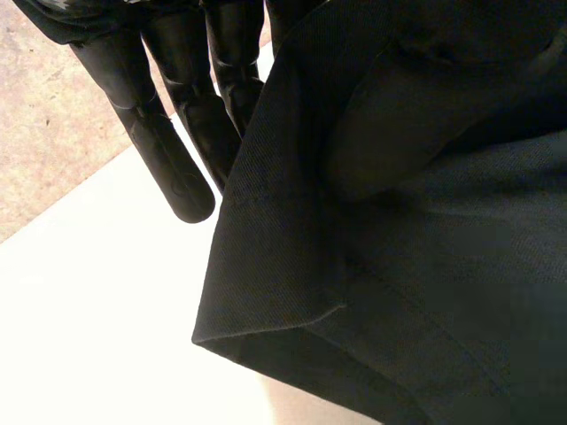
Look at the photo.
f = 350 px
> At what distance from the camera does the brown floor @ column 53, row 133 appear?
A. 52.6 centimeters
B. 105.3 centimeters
A
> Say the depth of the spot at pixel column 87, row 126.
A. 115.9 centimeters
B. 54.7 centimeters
B
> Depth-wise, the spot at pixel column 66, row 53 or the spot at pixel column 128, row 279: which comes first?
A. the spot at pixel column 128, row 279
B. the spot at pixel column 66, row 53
A
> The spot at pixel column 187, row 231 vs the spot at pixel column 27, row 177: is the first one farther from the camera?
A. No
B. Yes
A
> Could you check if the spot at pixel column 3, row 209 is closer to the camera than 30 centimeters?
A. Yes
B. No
B
